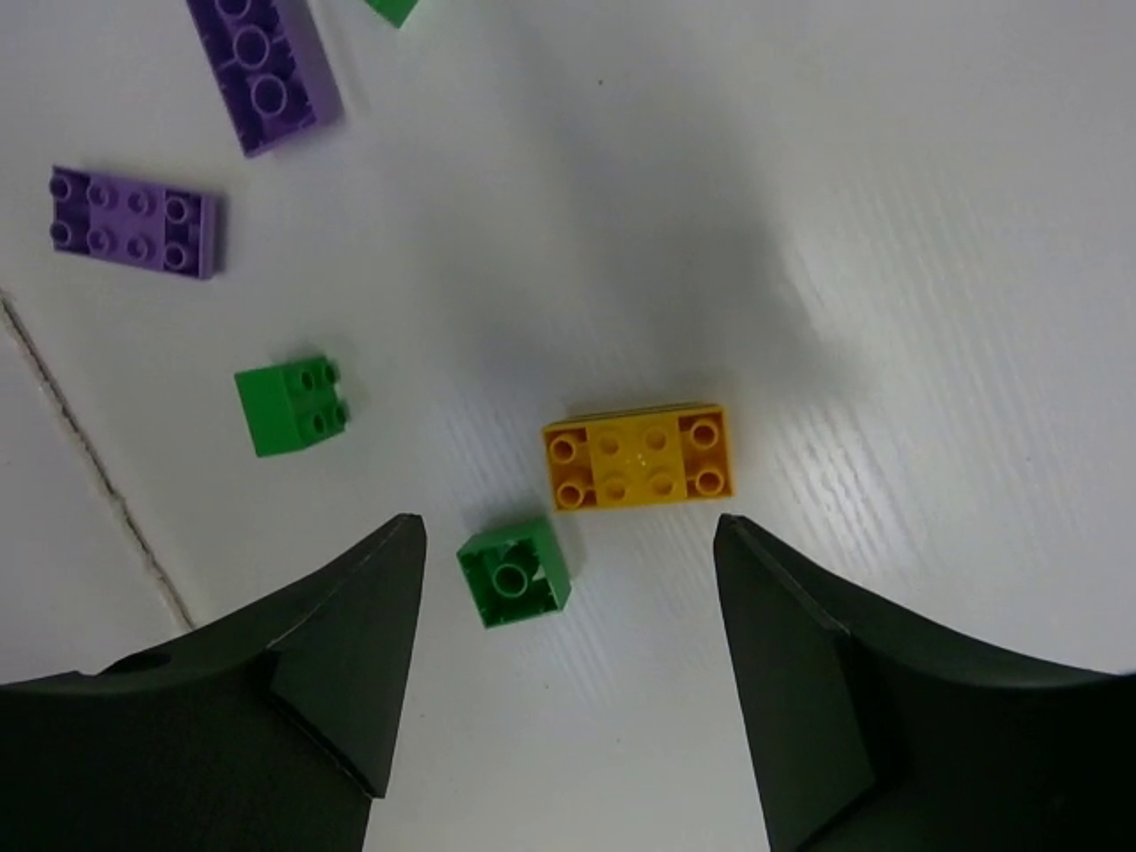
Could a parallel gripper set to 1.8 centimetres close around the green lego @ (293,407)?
Nope
